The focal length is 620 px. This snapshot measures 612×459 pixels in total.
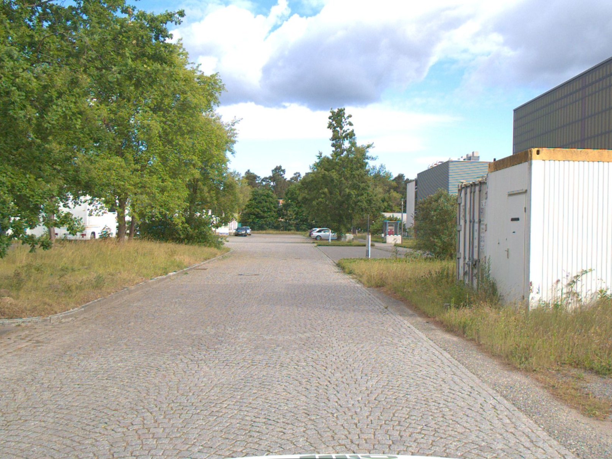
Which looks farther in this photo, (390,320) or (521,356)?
(390,320)

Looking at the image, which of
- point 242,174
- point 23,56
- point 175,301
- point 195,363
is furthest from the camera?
point 242,174

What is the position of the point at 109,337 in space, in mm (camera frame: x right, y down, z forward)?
(-2696, 1416, 8522)

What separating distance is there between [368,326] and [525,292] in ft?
9.29

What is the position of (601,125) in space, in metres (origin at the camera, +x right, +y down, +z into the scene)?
(16.29, -5.49, 33.83)

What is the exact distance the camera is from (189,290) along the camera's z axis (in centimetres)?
1527

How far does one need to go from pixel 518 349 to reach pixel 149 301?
7.94 metres

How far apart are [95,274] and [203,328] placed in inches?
291

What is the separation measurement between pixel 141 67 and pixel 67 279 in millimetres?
5852

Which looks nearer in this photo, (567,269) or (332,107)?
(567,269)

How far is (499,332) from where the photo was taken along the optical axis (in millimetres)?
8082

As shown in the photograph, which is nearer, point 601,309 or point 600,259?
point 601,309

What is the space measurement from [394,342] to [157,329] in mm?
3510

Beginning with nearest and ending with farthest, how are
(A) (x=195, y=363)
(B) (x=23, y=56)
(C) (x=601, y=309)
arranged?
(A) (x=195, y=363), (C) (x=601, y=309), (B) (x=23, y=56)

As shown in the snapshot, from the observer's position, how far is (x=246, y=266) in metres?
25.0

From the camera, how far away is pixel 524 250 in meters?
10.5

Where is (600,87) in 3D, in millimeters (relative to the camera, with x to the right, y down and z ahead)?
(16282, -7490, 33804)

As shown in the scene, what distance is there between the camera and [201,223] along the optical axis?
37.3 m

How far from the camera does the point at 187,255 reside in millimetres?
26511

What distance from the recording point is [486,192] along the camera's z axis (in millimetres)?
12976

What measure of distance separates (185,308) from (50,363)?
185 inches

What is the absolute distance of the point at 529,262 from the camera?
10.3m

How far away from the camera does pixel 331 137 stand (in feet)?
223
